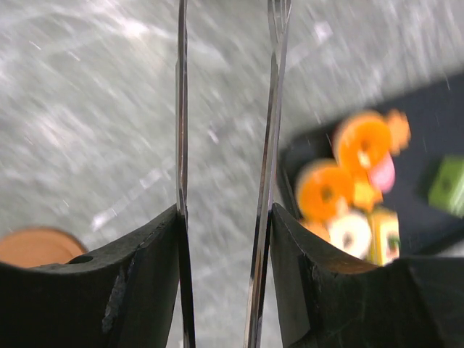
- Turned upside down by a half turn, would the image show the orange pastry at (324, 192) in its left half?
- Yes.
- Measured horizontally, which side edge of the photo is a shorter distance from the orange pastry: right or left?
- Right.
